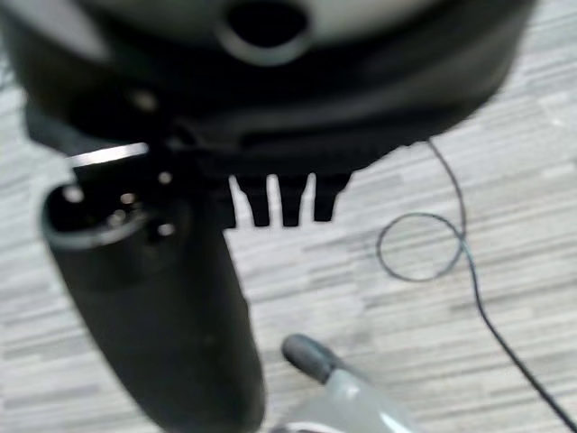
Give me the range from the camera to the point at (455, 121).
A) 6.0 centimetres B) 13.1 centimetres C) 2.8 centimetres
A) 6.0 centimetres
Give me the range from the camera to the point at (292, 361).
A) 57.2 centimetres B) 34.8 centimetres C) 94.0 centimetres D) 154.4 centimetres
A) 57.2 centimetres
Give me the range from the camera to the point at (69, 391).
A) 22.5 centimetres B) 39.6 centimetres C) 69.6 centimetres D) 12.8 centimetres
C) 69.6 centimetres
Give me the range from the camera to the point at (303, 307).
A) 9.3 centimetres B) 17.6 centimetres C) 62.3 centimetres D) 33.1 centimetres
C) 62.3 centimetres
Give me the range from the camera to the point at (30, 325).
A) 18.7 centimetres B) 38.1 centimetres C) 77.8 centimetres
C) 77.8 centimetres
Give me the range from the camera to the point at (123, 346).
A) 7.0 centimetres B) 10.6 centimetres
A) 7.0 centimetres
